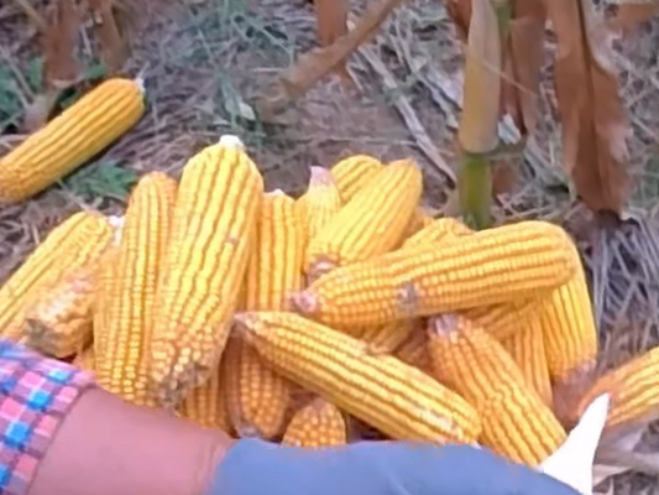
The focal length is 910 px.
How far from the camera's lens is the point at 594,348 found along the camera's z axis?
82.7cm

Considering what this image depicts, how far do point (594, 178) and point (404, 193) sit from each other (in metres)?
0.229

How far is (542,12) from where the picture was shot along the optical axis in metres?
0.756

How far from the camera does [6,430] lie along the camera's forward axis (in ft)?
1.032

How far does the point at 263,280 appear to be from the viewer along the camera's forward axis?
2.400 feet

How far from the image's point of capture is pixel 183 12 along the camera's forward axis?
4.276ft

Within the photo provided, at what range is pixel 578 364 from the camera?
2.698 feet

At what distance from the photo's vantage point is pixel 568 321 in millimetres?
831

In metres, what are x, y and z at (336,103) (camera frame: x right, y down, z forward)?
(0.015, -0.178, 1.148)

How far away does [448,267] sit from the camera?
2.306 ft

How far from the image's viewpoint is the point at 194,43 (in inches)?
50.02

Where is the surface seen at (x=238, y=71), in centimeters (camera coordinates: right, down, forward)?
(-11.5, -23.4, 124.9)

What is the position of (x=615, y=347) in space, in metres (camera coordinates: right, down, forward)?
(0.271, 0.094, 0.829)
